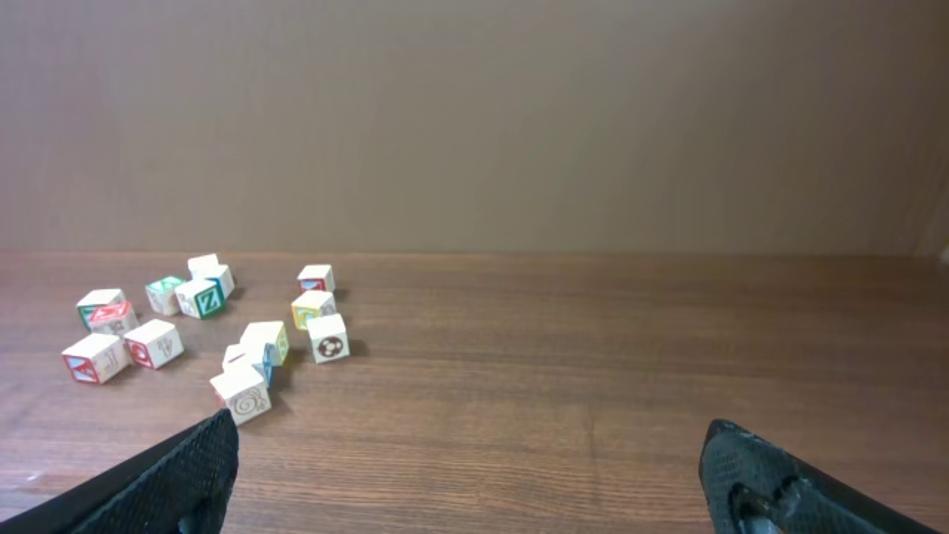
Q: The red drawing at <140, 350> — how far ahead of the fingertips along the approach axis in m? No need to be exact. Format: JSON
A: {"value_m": 0.28}
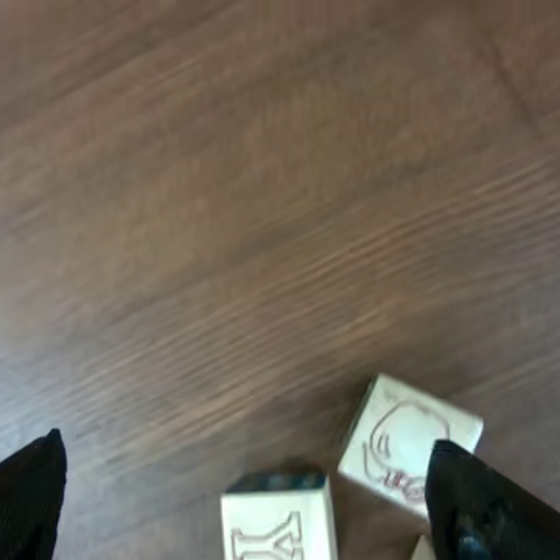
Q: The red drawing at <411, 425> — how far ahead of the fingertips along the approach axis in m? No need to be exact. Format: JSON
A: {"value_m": 0.04}
